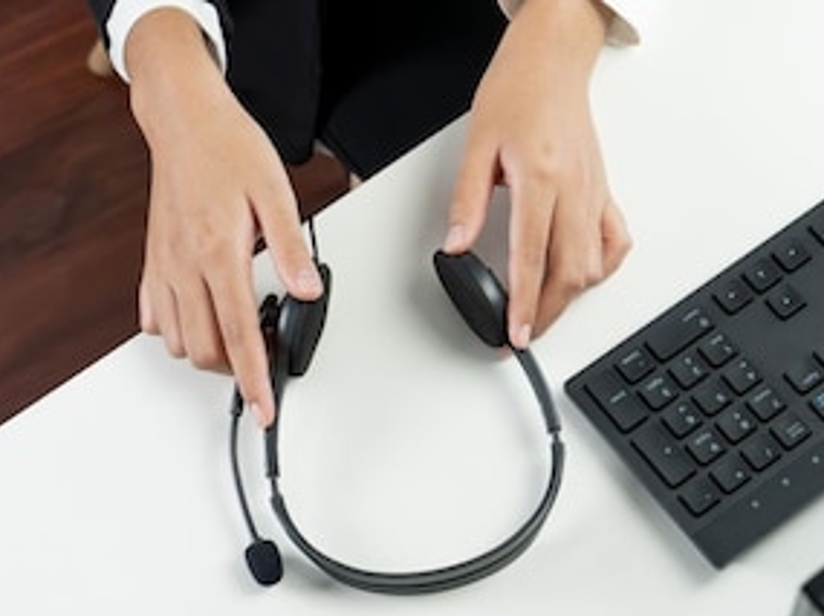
What is the Euclidean distance between the headset @ column 293, row 362 and the point at column 487, row 131?
A) 16 centimeters
B) 11 centimeters
C) 8 centimeters
D) 23 centimeters
Answer:
A)
What is the Euclidean distance between the point at column 102, row 420 and the black headset earcup @ column 302, row 328?
A) 12 centimeters
B) 7 centimeters
Answer:
A)
What is the Euclidean distance between the point at column 203, row 429 and the point at column 232, row 192?
A) 49 centimeters
B) 12 centimeters
C) 20 centimeters
D) 31 centimeters
Answer:
B)
Let me know the depth of the headset.
A) 271 centimeters
B) 151 centimeters
Answer:
B)
